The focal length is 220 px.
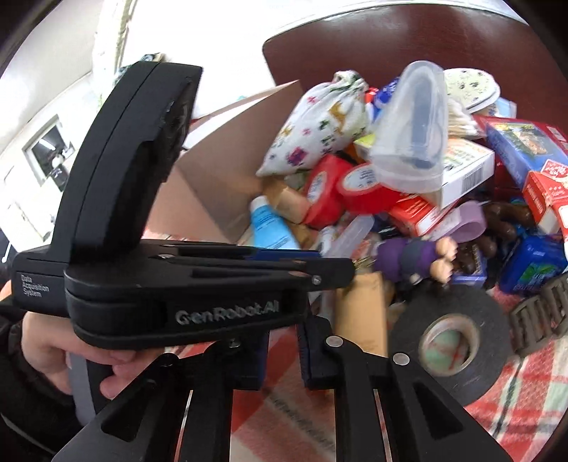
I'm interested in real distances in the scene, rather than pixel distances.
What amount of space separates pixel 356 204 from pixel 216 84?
2.292 feet

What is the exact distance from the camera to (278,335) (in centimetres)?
15.4

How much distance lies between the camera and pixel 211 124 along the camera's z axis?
46.4cm

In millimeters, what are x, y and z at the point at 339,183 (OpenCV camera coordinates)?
(44, -47, 166)

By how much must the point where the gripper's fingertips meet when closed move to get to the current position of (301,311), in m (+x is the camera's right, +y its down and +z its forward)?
(0.005, -0.013, -0.056)

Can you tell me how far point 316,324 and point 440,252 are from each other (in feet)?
0.253

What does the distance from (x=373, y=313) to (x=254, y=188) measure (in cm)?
20.0

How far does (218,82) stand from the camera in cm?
55.0

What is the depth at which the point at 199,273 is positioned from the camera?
0.060 m

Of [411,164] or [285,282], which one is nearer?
[285,282]

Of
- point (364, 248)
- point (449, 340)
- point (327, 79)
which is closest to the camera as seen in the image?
point (449, 340)

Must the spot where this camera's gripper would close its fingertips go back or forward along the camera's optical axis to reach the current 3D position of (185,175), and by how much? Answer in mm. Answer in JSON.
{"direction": "forward", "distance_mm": 53}

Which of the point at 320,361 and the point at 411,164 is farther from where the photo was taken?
the point at 411,164

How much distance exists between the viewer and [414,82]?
10.9 centimetres

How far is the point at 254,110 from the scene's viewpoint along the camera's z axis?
0.239 meters

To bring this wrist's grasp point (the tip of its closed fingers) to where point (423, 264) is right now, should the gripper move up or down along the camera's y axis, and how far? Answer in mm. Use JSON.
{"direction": "up", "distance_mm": 24}

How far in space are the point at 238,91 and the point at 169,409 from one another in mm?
724

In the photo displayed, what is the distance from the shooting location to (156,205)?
26.2 cm

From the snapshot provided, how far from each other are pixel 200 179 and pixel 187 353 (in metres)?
0.163

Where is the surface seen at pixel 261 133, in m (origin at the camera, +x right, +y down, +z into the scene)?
(-0.028, -0.141, 0.257)

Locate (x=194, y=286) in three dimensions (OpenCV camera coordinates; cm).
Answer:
(-2.2, 1.1, 5.1)

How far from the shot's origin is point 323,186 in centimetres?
19.5

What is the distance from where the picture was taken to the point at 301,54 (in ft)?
1.109

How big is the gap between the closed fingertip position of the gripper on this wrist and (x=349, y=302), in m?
0.041

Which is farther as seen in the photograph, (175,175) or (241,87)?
(241,87)

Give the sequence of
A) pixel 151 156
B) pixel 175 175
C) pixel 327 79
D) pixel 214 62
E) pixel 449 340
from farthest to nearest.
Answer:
pixel 214 62 → pixel 327 79 → pixel 175 175 → pixel 449 340 → pixel 151 156
